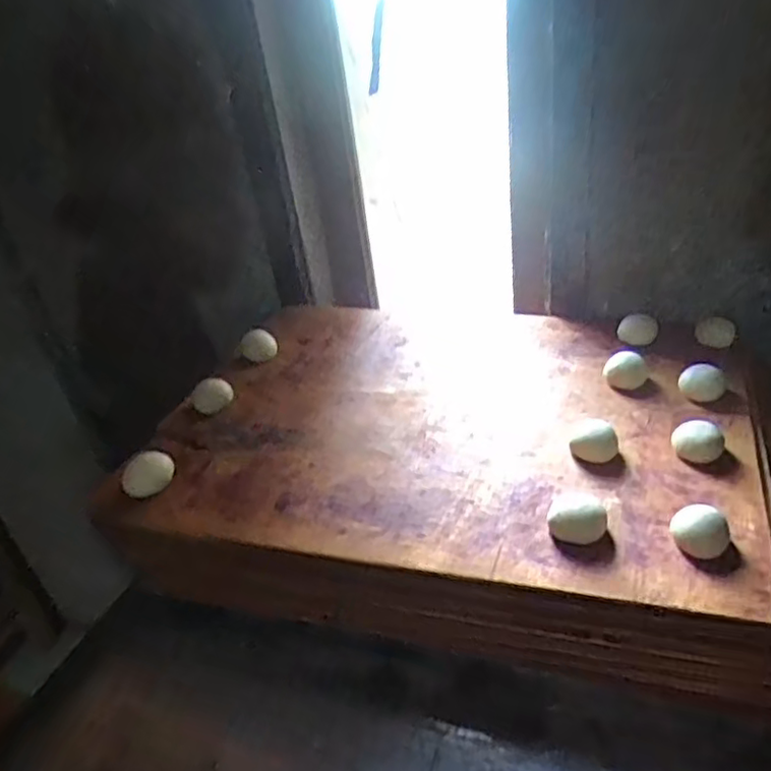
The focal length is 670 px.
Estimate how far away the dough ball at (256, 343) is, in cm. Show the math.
Endpoints: (239, 346), (278, 346)
True size: about 4.8 cm
Apparent size = 278 - 239 = 39 px
Distance = focal length * true size / apparent size = 670 * 4.8 / 39 = 82.5 cm
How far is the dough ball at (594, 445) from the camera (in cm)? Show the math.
Endpoints: (569, 442), (618, 442)
True size: about 4.5 cm
Apparent size = 618 - 569 = 49 px
Distance = focal length * true size / apparent size = 670 * 4.5 / 49 = 61.5 cm
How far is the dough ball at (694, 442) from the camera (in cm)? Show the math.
Endpoints: (670, 442), (725, 442)
True size: about 4.9 cm
Apparent size = 725 - 670 = 55 px
Distance = focal length * true size / apparent size = 670 * 4.9 / 55 = 59.7 cm
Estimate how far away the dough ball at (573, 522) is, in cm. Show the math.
Endpoints: (546, 519), (608, 519)
True size: about 4.9 cm
Apparent size = 608 - 546 = 62 px
Distance = focal length * true size / apparent size = 670 * 4.9 / 62 = 53.0 cm
